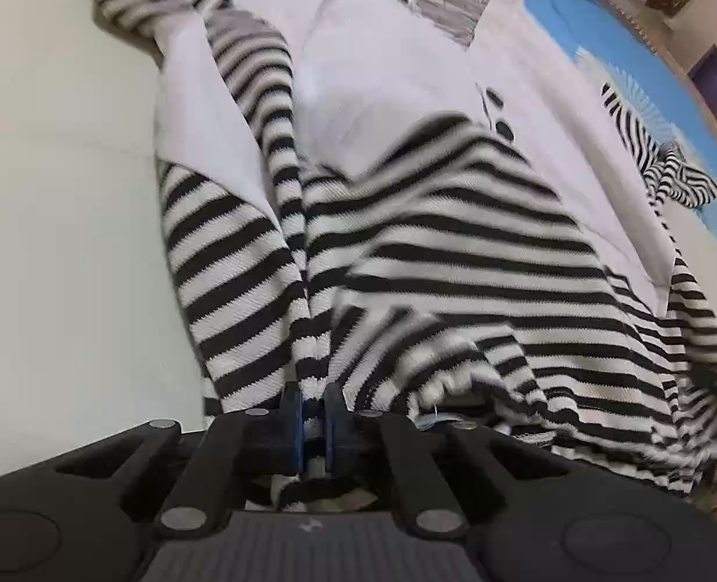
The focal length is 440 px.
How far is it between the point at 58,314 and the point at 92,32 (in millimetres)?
178

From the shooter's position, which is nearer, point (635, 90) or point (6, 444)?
point (6, 444)

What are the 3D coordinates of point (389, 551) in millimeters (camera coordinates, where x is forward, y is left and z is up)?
(54, -5, -37)

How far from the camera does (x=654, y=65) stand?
33.83 inches

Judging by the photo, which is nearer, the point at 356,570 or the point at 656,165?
the point at 356,570

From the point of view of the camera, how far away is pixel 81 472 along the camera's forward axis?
0.217 feet

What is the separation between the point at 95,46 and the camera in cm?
18.2

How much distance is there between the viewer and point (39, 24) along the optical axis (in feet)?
0.565

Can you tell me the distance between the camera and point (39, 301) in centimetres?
12.8

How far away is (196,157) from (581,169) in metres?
0.320

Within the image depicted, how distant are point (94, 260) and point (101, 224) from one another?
0.016 meters

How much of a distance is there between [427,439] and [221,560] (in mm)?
57

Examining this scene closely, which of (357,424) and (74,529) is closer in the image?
(74,529)

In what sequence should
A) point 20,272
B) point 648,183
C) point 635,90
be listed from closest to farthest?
point 20,272 < point 648,183 < point 635,90

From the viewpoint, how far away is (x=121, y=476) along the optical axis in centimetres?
6.5

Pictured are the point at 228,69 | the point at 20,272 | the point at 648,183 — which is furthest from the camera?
the point at 648,183

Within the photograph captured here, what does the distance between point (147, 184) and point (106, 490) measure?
13.9 centimetres

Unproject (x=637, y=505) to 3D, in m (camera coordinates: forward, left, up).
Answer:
(0.056, -0.049, -0.036)

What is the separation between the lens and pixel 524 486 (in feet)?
0.224

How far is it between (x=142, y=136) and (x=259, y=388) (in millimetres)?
126

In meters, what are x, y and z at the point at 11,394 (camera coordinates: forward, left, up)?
(0.111, 0.119, -0.037)

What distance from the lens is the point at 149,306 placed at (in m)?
0.145

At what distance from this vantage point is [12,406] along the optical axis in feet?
0.360
